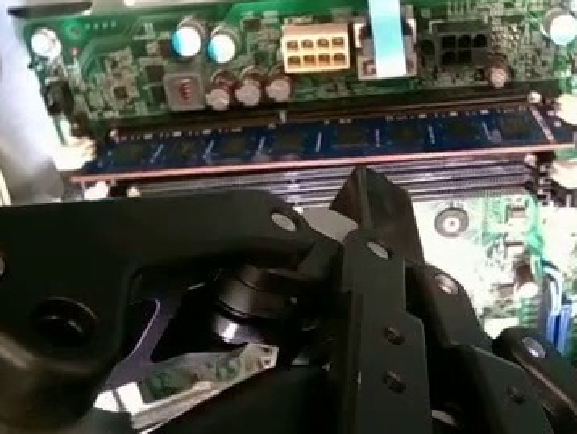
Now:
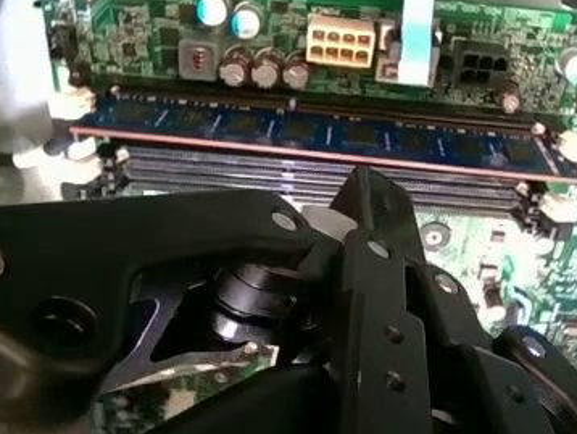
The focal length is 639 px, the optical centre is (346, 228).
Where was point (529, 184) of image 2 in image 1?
[536, 155]
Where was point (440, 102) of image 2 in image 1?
[430, 88]
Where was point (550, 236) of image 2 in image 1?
[567, 204]
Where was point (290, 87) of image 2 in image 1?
[277, 101]
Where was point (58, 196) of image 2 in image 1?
hidden
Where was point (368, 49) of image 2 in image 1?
[344, 50]
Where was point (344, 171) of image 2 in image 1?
[344, 174]
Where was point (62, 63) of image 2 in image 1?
[62, 117]
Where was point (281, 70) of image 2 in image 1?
[263, 86]
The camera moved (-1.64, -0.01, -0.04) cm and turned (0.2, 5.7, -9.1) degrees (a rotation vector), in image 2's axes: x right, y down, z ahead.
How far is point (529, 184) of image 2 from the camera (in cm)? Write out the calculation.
Same point in image 1: (536, 155)
Lens distortion: small
Without the rotation = (536, 155) rotated by (-0.2, -5.7, 9.1) degrees = (477, 184)
Parallax in x = 477 - 529 = -52 px
Pixels from centre = 477 - 346 = 131 px
Depth = (focal length * move right - pixels from centre * move ahead) / parallax = (639 * (-1.64) - 131 * (-0.04)) / (-52) = (-1047.96 - (-5.24)) / (-52) = -1042.72 / (-52) = 20.1 cm
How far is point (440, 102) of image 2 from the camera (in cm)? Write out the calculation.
Same point in image 1: (430, 88)
Lens distortion: small
Without the rotation = (430, 88) rotated by (-0.2, -5.7, 9.1) degrees = (387, 102)
Parallax in x = 387 - 440 = -53 px
Pixels from centre = 387 - 346 = 41 px
Depth = (focal length * move right - pixels from centre * move ahead) / parallax = (639 * (-1.64) - 41 * (-0.04)) / (-53) = (-1047.96 - (-1.64)) / (-53) = -1046.32 / (-53) = 19.7 cm
